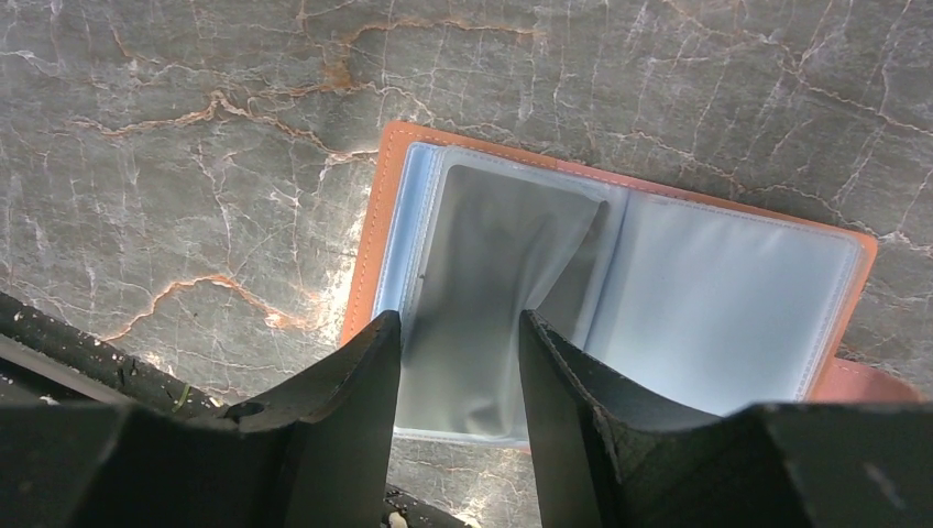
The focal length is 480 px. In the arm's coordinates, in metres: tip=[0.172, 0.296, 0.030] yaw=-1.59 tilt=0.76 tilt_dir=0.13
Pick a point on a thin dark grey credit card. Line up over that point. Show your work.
Thin dark grey credit card: at (495, 242)
Going straight down, the gripper lands at: (466, 310)
Gap right in the image ≈ 0.011 m
Gap up in the image ≈ 0.023 m
Image right, in the arm's axes = (cos(yaw), sin(yaw)) = (cos(-1.59), sin(-1.59)) = (-0.019, -1.000)
Image up, in the arm's axes = (-sin(yaw), cos(yaw)) = (1.000, -0.019)
Move = gap right × image right + gap up × image up = 0.011 × (-0.019, -1.000) + 0.023 × (1.000, -0.019) = (0.023, -0.011) m
New position = tip + move = (0.172, 0.296) + (0.023, -0.011) = (0.195, 0.285) m
Length of the move = √(0.023² + (-0.011)²) = 0.025 m
Lined up before moving (within 0.02 m)? 0.025 ≥ 0.02, so no
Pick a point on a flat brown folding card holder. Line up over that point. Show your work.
Flat brown folding card holder: at (726, 297)
Going straight down, the gripper lands at: (466, 310)
Gap right in the image ≈ 0.085 m
Gap up in the image ≈ 0.006 m
Image right, in the arm's axes = (cos(yaw), sin(yaw)) = (cos(-1.59), sin(-1.59)) = (-0.019, -1.000)
Image up, in the arm's axes = (-sin(yaw), cos(yaw)) = (1.000, -0.019)
Move = gap right × image right + gap up × image up = 0.085 × (-0.019, -1.000) + 0.006 × (1.000, -0.019) = (0.004, -0.085) m
New position = tip + move = (0.172, 0.296) + (0.004, -0.085) = (0.176, 0.211) m
Length of the move = √(0.004² + (-0.085)²) = 0.085 m
Lined up before moving (within 0.02 m)? 0.085 ≥ 0.02, so no
